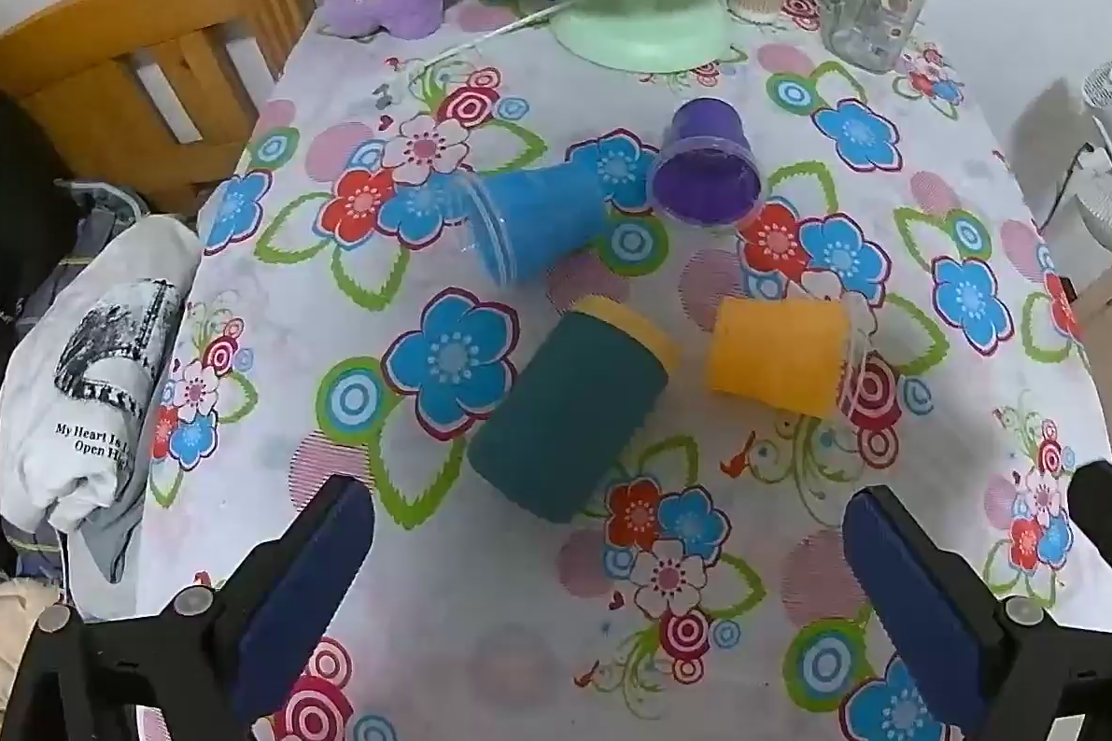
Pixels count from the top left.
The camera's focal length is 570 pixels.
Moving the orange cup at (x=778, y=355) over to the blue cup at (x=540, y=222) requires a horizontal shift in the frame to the left.
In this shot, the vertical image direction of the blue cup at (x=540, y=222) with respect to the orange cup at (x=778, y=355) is up.
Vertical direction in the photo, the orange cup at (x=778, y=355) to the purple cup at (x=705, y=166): up.
